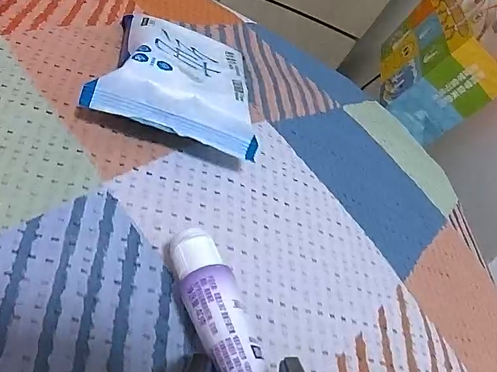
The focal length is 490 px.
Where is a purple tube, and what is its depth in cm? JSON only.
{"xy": [217, 323], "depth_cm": 15.6}
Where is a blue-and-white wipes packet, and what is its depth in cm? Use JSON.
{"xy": [171, 88], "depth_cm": 20.8}
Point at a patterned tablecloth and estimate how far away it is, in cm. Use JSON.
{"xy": [8, 193], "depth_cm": 17.2}
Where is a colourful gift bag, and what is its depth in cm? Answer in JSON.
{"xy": [445, 75], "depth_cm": 63.7}
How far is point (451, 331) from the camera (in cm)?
26.9
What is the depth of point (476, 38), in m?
0.602
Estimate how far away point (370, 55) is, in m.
1.026
